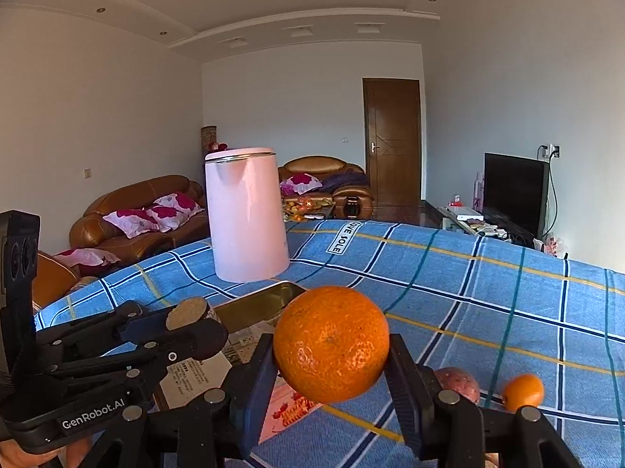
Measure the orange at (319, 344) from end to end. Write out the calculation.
Actual size ≈ 4.3 cm
Opposite edges: (273, 344), (388, 344)
Apparent size = 388 − 273 = 115 px
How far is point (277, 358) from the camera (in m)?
0.105
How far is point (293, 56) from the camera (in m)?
3.518
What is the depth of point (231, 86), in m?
3.712
